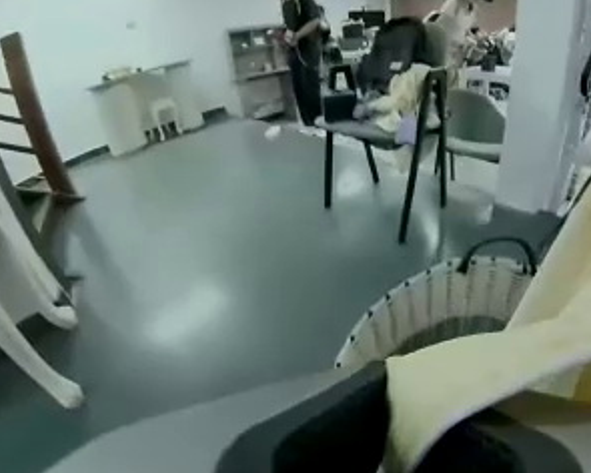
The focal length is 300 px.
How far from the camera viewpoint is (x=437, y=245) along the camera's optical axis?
109.3 cm

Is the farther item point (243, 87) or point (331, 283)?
point (243, 87)

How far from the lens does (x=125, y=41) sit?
2.89 metres

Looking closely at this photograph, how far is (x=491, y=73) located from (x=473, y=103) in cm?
112.1

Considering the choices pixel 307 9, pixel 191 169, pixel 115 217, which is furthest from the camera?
pixel 307 9

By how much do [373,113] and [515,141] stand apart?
63.2cm

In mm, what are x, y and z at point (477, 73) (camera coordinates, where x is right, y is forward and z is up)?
(1393, 1915, 1322)

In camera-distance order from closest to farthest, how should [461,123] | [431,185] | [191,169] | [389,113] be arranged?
[389,113] < [461,123] < [431,185] < [191,169]

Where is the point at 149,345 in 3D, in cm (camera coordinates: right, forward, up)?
(-49.3, 99.5, -35.8)

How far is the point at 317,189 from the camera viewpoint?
1657 millimetres

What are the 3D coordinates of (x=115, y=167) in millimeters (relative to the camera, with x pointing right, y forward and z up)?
(-1687, 2729, 602)

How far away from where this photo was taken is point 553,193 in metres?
0.98

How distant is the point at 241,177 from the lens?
1.99 meters

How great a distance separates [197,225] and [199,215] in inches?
3.81

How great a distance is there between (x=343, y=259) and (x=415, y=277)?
0.69 m

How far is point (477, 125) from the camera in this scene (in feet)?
4.07

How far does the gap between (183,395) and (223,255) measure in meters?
0.61

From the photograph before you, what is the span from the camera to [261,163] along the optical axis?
7.011 feet

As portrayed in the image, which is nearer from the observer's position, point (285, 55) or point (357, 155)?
point (357, 155)

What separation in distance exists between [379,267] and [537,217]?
0.78 metres

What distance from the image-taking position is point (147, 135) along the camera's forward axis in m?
3.20

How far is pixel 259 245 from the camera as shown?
1.33 metres

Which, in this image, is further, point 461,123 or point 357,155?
point 357,155
